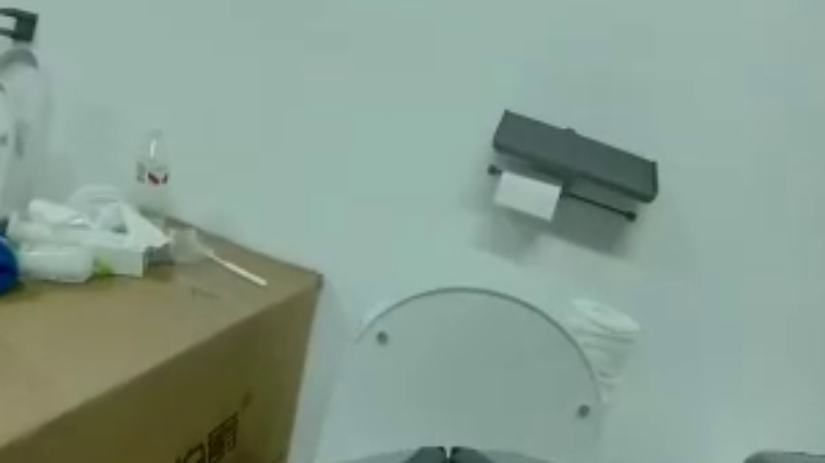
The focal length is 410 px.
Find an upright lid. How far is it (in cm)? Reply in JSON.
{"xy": [478, 376], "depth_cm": 50.9}
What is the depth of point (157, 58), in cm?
85.2
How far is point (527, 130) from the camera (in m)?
0.686
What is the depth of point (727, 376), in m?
0.731
